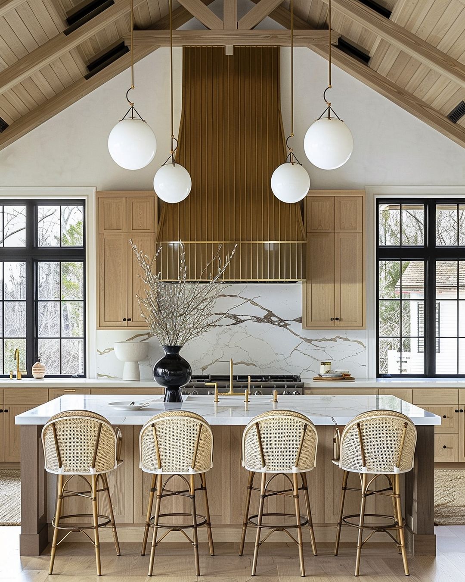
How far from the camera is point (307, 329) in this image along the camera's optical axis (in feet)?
18.7

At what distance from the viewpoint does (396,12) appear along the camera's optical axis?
458 centimetres

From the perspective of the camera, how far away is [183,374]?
150 inches

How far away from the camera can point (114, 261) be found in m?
5.64

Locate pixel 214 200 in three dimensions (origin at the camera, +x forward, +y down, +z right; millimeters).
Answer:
(5492, -859, -169)

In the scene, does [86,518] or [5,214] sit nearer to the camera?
[86,518]

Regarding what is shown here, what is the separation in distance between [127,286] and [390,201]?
285 cm

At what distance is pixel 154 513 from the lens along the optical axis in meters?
3.63

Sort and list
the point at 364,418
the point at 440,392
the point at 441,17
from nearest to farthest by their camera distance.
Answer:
the point at 364,418, the point at 441,17, the point at 440,392

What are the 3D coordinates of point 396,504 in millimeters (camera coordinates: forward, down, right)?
(3369, 1241, 953)

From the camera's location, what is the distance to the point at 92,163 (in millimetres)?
5898

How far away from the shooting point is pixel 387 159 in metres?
5.95

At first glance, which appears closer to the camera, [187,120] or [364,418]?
[364,418]

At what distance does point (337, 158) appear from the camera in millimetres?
3094

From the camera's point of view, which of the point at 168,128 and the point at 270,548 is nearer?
the point at 270,548

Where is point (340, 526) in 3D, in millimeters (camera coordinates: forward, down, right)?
(3469, 1409, 648)

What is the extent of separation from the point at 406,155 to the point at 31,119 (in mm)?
3765

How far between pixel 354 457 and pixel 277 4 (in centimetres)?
392

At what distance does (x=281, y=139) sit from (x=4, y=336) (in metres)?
3.49

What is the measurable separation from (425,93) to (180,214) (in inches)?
103

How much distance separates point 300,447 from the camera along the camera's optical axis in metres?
3.18

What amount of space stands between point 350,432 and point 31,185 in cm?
421

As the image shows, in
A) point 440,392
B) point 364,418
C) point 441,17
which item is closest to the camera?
point 364,418
